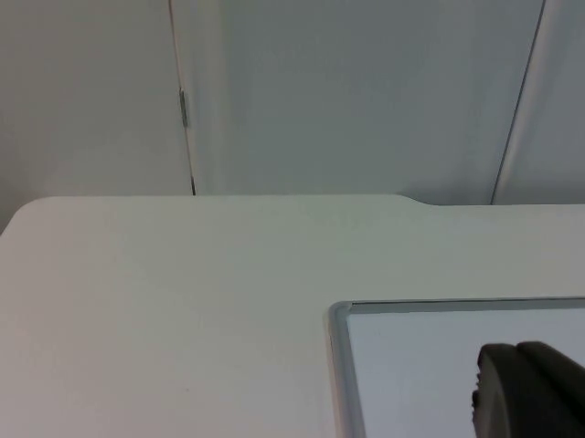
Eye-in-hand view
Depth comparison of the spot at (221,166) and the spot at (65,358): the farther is the spot at (221,166).
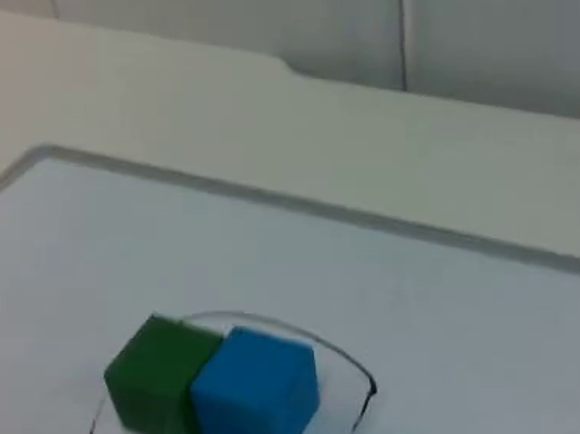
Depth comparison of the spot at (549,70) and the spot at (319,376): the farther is the spot at (549,70).
